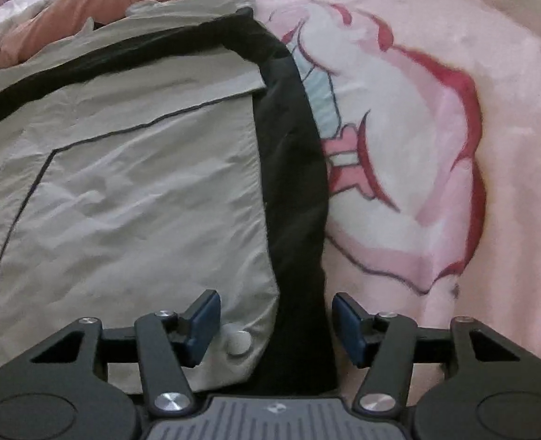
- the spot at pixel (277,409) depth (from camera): 2.2 in
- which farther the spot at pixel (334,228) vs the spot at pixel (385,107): The spot at pixel (385,107)
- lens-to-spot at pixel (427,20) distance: 15.9 in
